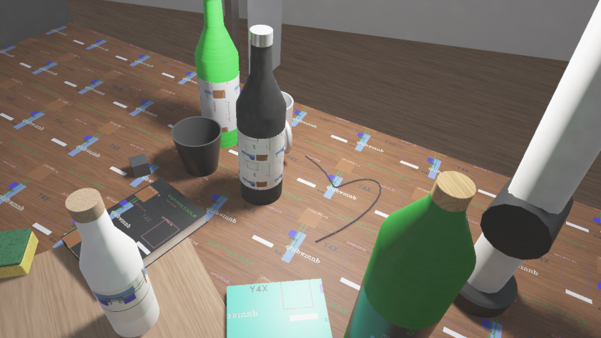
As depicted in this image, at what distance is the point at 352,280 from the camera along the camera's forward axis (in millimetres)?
588

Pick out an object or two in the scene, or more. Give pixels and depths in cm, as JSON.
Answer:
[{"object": "bottle", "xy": [417, 264], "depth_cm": 32.4}, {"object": "block", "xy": [139, 165], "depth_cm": 69.7}, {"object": "cup", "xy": [198, 135], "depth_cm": 73.9}]

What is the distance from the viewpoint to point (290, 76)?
2809mm

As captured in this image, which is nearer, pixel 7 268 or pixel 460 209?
pixel 460 209

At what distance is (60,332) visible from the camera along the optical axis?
1.644 feet

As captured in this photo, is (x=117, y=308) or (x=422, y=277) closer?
(x=422, y=277)

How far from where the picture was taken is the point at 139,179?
0.710m

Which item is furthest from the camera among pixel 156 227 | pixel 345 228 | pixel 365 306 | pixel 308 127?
pixel 308 127

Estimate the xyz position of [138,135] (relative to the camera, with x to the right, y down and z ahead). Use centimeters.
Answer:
(-33.1, -6.8, 79.8)

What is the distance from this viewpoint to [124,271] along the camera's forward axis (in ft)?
1.370

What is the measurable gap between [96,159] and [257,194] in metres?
0.327

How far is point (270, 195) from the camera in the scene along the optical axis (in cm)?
67.3

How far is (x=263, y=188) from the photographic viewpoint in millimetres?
655

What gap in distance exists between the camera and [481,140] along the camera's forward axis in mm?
2405

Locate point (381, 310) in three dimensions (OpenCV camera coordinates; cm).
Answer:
(7.9, 13.7, 38.0)

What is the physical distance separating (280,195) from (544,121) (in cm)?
42.7

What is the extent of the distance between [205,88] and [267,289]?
36.8 cm

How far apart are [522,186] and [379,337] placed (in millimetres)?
231
